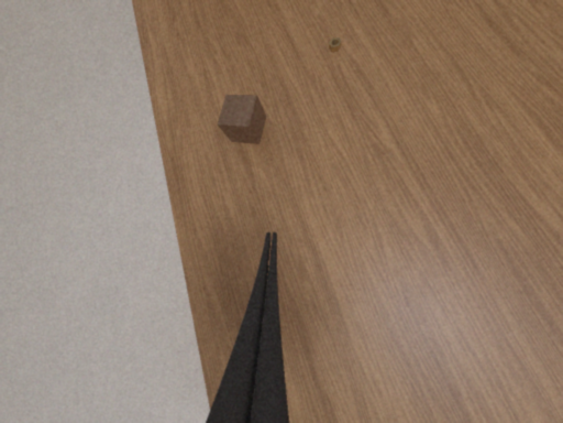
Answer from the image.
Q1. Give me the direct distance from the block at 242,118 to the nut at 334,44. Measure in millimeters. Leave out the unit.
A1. 154

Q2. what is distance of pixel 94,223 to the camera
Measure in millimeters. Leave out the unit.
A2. 1097

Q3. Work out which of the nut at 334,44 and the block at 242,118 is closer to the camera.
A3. block

